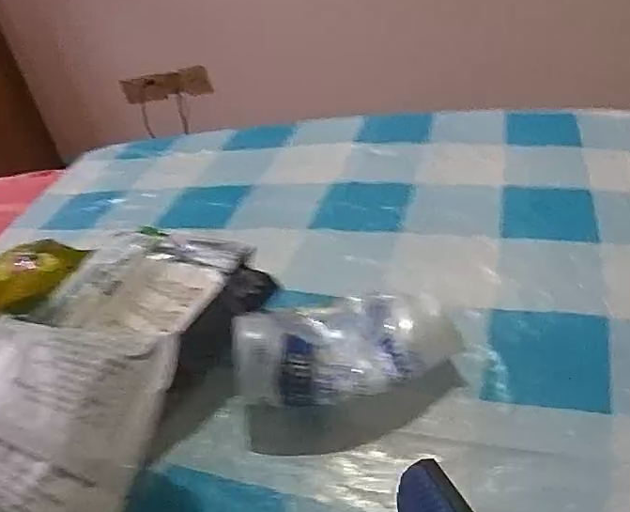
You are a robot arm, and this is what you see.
<question>Find a crushed bottle and give the pixel.</question>
<answer>(341, 351)</answer>
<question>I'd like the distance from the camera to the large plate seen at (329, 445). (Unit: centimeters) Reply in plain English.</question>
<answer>I can't find the large plate in this picture.</answer>
